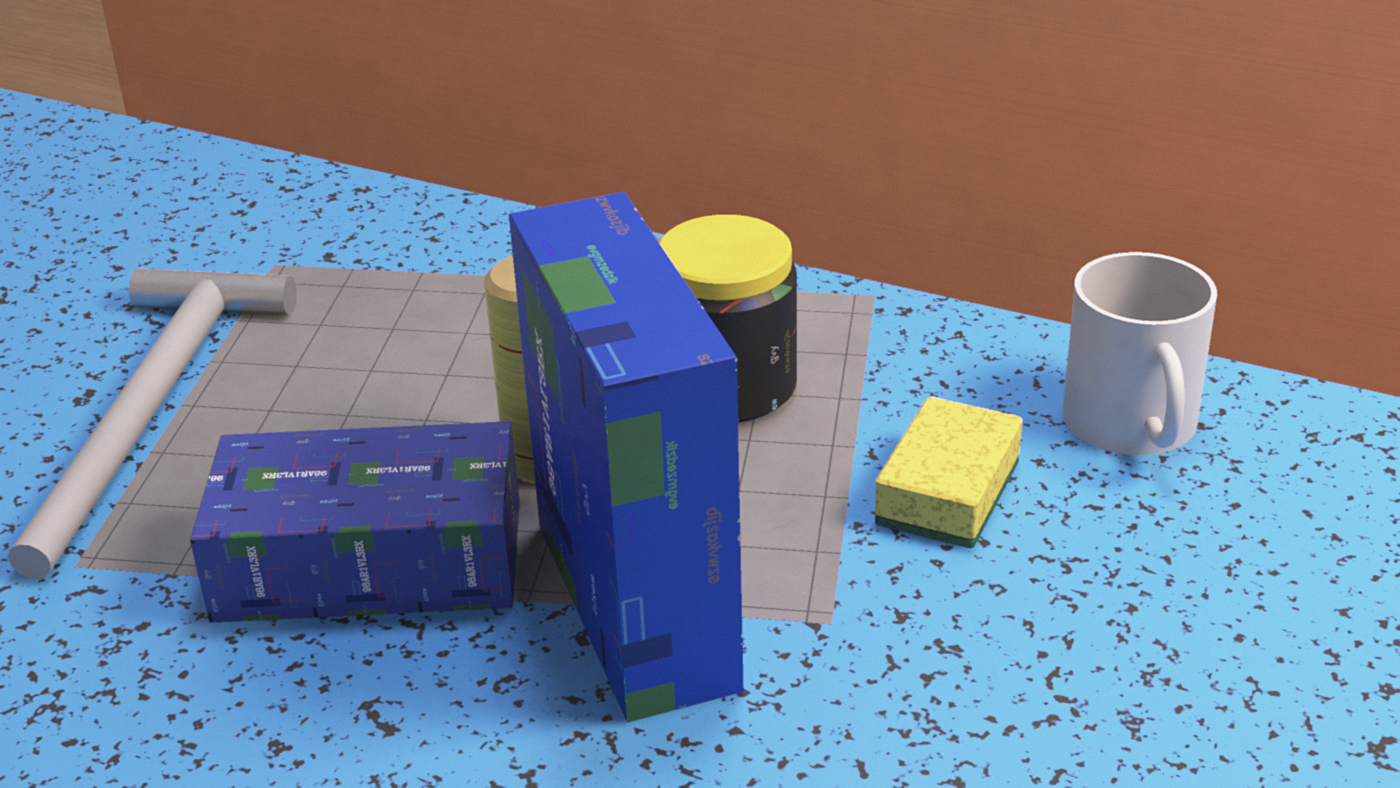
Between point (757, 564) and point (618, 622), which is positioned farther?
point (757, 564)

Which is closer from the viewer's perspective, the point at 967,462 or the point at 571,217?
the point at 571,217

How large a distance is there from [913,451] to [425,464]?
27.7 centimetres

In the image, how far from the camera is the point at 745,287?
1.093m

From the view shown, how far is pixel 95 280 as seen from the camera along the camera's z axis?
1.318 metres

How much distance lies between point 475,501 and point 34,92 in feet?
9.165

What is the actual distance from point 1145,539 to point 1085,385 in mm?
108

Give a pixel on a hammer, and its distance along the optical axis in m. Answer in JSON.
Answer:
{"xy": [143, 394], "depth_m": 1.154}

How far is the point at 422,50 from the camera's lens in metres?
1.727

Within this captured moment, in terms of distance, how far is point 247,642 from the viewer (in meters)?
0.995

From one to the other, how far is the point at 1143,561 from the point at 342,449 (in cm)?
45.1

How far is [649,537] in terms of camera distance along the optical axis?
2.868 feet

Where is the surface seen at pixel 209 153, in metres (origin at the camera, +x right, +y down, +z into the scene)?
(-0.392, -0.192, 1.479)

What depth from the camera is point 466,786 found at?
0.903 m

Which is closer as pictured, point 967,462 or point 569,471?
point 569,471

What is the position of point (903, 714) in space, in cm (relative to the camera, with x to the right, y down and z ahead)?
(10.3, 16.2, 93.5)

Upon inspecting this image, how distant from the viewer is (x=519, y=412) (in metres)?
1.070

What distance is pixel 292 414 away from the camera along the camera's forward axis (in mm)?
1171
